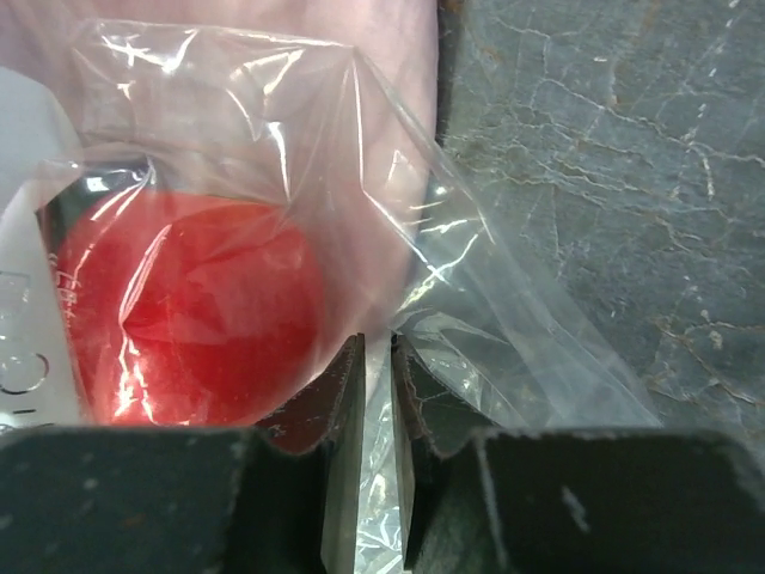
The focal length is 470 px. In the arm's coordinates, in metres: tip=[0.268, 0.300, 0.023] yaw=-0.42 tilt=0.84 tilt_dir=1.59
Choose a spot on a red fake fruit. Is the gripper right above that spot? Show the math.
Red fake fruit: pixel (193, 295)
Going straight down, the gripper lands at: (381, 338)
Gap right in the image ≈ -0.038 m
Gap up in the image ≈ 0.018 m
Image right, in the arm's axes = (cos(yaw), sin(yaw)) = (cos(-0.42), sin(-0.42)) = (0.913, -0.408)
Image up, in the arm's axes = (-sin(yaw), cos(yaw)) = (0.408, 0.913)
Move = gap right × image right + gap up × image up = -0.038 × (0.913, -0.408) + 0.018 × (0.408, 0.913) = (-0.027, 0.032) m
Goal = tip + move = (0.268, 0.300) + (-0.027, 0.032) = (0.241, 0.332) m
Length of the move = √((-0.027)² + 0.032²) = 0.042 m
Lined up (within 0.02 m)? 0.042 ≥ 0.02, so no
